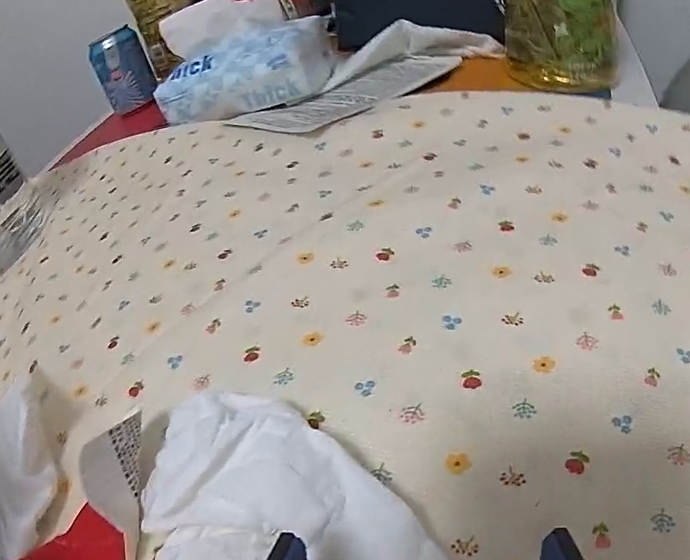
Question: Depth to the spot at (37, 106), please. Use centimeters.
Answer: ~98.4 centimeters

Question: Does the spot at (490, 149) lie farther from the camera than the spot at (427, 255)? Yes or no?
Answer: yes

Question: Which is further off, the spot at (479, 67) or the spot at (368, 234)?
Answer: the spot at (479, 67)

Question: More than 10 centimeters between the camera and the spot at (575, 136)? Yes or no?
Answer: yes

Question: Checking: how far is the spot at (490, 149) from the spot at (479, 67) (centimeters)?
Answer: ~16.3 centimeters

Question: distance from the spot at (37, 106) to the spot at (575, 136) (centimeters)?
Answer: ~115.6 centimeters

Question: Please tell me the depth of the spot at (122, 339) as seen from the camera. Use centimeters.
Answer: ~24.2 centimeters

